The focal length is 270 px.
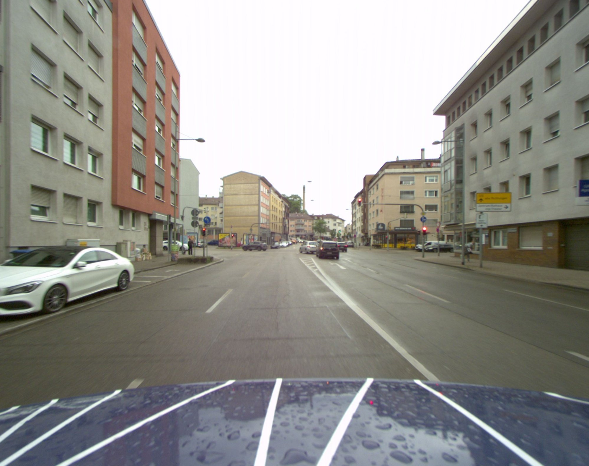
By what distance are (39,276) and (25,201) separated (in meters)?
6.62

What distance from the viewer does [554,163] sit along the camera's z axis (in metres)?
16.1

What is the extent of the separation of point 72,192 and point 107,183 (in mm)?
3045

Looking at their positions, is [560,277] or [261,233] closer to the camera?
[560,277]

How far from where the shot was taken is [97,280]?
6968 mm

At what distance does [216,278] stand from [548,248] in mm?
19024

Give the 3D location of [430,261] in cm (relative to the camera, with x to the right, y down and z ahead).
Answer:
(1157, 247, 2358)

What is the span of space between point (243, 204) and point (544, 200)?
200 feet

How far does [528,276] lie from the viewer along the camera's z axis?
13955mm

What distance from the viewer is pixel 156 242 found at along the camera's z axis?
2256 cm

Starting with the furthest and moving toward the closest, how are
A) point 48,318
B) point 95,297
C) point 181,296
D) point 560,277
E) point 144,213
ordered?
point 144,213
point 560,277
point 181,296
point 95,297
point 48,318

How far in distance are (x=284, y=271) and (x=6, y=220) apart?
454 inches

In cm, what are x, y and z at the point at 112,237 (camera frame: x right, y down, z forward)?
(-1099, 28, 1554)

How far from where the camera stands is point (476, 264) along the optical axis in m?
20.2

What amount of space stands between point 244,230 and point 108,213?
5496 centimetres

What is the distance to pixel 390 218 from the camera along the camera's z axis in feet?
178

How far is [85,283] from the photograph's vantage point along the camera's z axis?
6.52 m

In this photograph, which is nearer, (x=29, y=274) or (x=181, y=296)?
(x=29, y=274)

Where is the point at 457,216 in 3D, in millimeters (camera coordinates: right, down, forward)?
(14694, -1410, 25426)

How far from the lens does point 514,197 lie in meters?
17.2

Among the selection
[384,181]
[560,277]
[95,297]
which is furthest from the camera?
[384,181]

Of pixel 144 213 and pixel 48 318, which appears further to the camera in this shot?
pixel 144 213

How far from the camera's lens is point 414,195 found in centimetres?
5427
